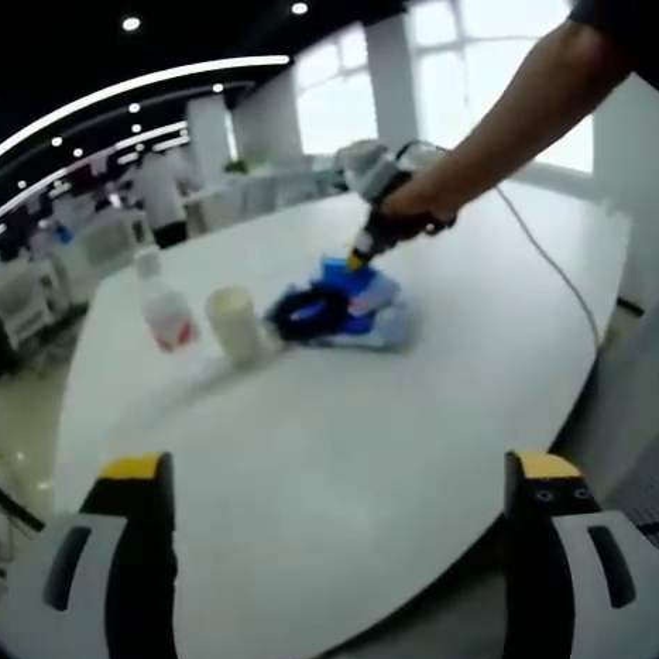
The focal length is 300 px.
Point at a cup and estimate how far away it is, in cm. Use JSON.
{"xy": [230, 309], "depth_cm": 33.1}
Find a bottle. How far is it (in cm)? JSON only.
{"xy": [168, 313], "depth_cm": 29.0}
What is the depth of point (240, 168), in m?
3.192
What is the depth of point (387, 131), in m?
2.755
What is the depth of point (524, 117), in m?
0.188
